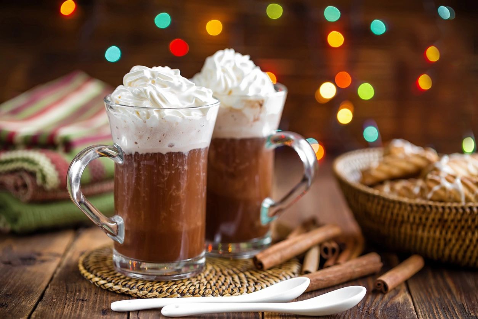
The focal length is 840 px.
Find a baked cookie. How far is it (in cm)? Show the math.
Position in the image: (398, 162)
Edge pixels: (360, 180), (434, 149)
Span in the image = sqrt((434 - 360)^2 + (180 - 149)^2) = 80 px
True span: about 7.4 cm
Distance = focal length * true span / span in the image = 840 * 7.4 / 80 = 77.7 cm
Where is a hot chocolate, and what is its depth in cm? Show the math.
Position in the image: (154, 173)
Edge pixels: (152, 278), (159, 67)
Span in the image = sqrt((159 - 152)^2 + (278 - 67)^2) = 211 px
True span: about 15.9 cm
Distance = focal length * true span / span in the image = 840 * 15.9 / 211 = 63.3 cm
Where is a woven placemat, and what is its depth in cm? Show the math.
Position in the image: (194, 286)
Edge pixels: (82, 274), (295, 276)
Span in the image = sqrt((295 - 82)^2 + (276 - 274)^2) = 213 px
True span: about 16.8 cm
Distance = focal length * true span / span in the image = 840 * 16.8 / 213 = 66.3 cm
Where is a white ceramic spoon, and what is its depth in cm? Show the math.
Position in the image: (259, 295)
Edge pixels: (111, 308), (306, 288)
Span in the image = sqrt((306 - 111)^2 + (308 - 288)^2) = 196 px
True span: about 14.4 cm
Distance = focal length * true span / span in the image = 840 * 14.4 / 196 = 61.7 cm
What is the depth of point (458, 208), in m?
0.68
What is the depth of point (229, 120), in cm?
67.3
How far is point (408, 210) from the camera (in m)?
0.70
